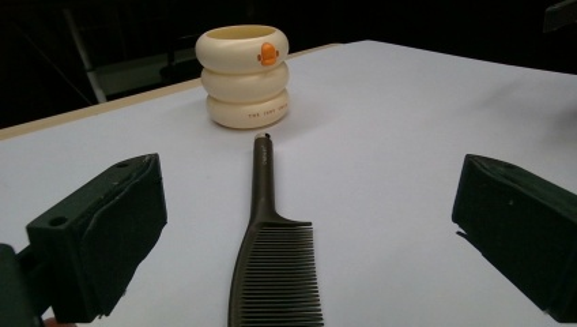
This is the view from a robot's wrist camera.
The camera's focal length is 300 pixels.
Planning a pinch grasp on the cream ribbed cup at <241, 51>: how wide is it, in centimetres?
9.4
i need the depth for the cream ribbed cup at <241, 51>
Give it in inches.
11.5
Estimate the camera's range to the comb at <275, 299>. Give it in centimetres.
16.8
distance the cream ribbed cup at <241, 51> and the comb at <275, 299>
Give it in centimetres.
22.9
